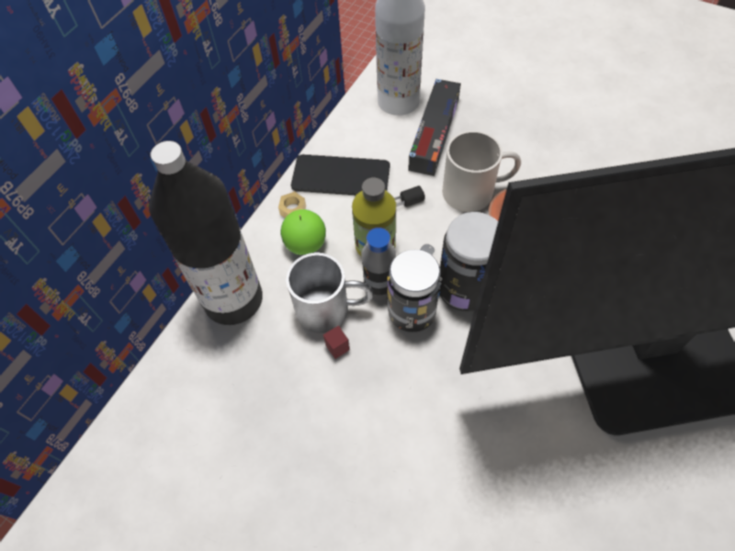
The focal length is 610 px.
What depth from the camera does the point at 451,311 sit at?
0.867m

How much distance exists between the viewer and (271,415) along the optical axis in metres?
0.798

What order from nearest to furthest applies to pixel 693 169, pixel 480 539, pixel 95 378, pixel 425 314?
1. pixel 693 169
2. pixel 480 539
3. pixel 425 314
4. pixel 95 378

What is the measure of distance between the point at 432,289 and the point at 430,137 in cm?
32.8

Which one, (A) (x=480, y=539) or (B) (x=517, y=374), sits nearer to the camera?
(A) (x=480, y=539)

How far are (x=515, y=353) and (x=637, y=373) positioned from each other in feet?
0.732

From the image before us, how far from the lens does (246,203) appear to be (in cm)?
165.5

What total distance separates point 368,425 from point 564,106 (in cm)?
65.8

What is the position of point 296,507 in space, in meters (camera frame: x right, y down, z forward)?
(-0.086, 0.281, 0.739)

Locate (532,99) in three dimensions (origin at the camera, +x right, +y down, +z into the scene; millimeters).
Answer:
(290, -310, 1075)

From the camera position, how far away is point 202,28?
1213mm

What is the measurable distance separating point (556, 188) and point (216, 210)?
38.7 cm

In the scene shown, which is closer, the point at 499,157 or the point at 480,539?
the point at 480,539

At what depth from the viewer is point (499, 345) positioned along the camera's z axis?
26.01 inches

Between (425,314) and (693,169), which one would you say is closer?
(693,169)

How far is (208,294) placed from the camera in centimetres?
78.9

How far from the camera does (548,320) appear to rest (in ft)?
2.051

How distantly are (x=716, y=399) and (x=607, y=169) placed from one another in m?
0.506

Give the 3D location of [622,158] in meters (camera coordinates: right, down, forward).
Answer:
(0.418, -0.192, 1.001)

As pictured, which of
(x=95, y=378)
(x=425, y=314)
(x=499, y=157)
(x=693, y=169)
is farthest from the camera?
(x=95, y=378)

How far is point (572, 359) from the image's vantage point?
82.0 cm

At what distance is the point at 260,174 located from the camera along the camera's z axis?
165.8cm

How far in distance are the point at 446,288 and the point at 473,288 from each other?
43 millimetres
